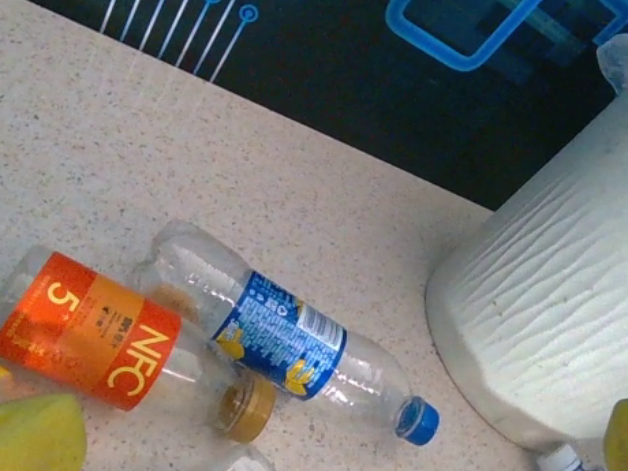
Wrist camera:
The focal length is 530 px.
Along the optical axis, what's the offset from the surface at x=331, y=467 to the surface at x=598, y=92 in centimetres? Answer: 25
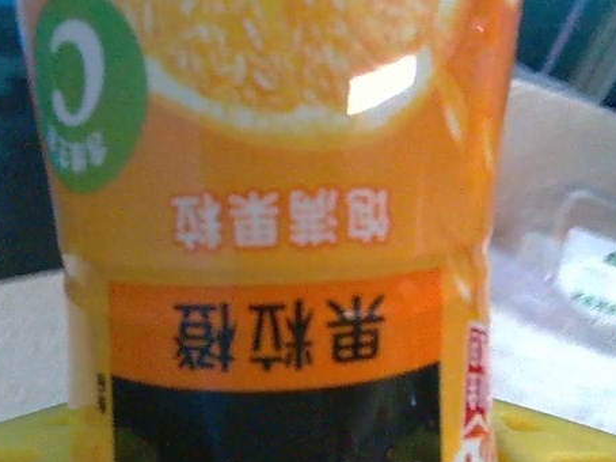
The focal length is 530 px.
Along the optical axis, what's the offset from the surface at x=145, y=79 to the surface at x=582, y=269 in centimetres? Answer: 23
